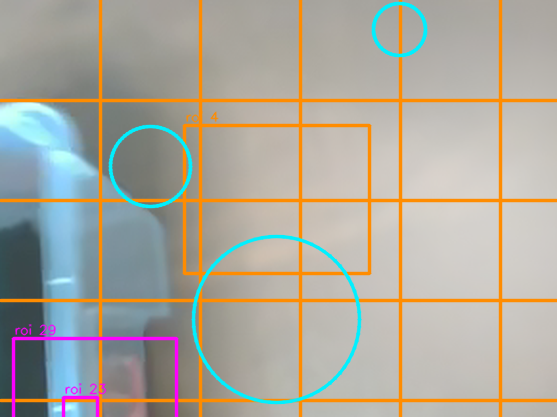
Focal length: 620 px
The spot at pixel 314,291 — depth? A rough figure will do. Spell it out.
Thirty-six centimetres
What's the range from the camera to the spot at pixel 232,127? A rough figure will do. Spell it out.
Forty centimetres
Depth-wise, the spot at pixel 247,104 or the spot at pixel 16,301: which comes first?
The spot at pixel 16,301
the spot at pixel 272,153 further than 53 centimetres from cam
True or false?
False
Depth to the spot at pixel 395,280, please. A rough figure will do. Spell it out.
Thirty-five centimetres
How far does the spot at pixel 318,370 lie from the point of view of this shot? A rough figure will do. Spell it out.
Thirty-five centimetres
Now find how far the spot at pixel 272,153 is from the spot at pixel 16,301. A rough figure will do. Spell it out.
Nineteen centimetres
